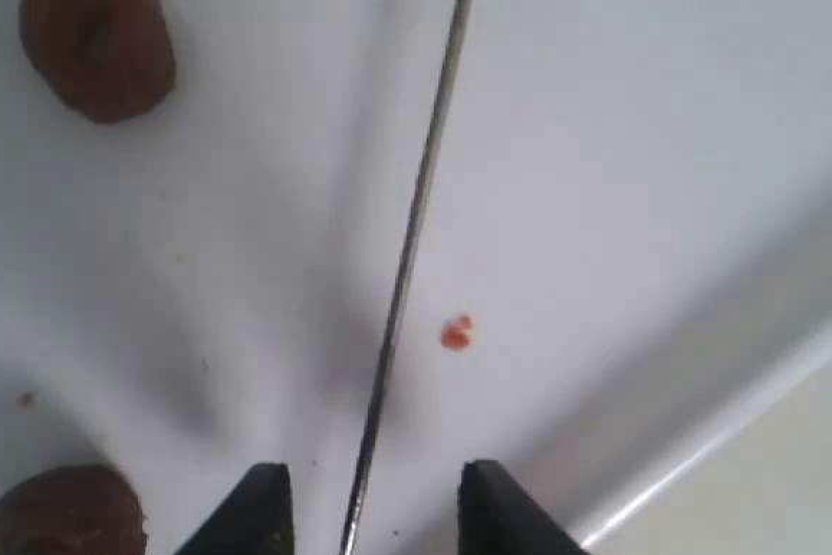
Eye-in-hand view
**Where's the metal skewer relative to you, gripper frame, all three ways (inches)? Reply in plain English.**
0.4in to the right, 2.5in up and 1.0in forward, relative to the hand.

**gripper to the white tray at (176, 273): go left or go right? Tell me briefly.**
Confirmed: left.

